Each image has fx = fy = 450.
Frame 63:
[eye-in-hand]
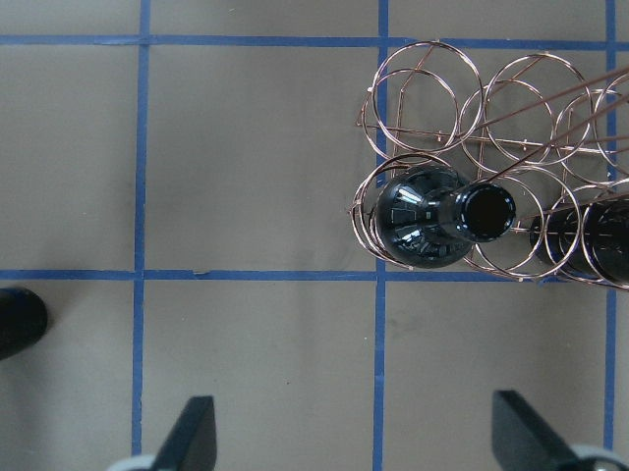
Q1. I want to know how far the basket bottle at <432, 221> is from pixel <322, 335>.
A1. 237mm

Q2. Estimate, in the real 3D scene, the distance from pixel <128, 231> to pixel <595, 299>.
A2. 482mm

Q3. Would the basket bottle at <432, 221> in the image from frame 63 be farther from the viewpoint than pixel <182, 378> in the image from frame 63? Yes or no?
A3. No

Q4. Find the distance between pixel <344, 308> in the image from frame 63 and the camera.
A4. 463mm

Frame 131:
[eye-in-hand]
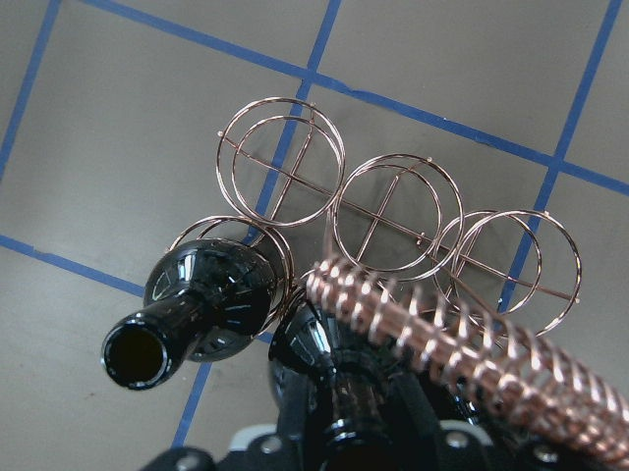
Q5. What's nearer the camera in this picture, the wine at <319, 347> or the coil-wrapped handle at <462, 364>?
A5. The coil-wrapped handle

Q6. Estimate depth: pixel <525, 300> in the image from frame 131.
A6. 411mm

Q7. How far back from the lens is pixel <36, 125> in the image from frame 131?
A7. 419mm

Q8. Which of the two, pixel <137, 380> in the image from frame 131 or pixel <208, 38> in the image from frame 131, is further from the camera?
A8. Pixel <208, 38> in the image from frame 131

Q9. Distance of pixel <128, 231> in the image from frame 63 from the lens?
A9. 460mm

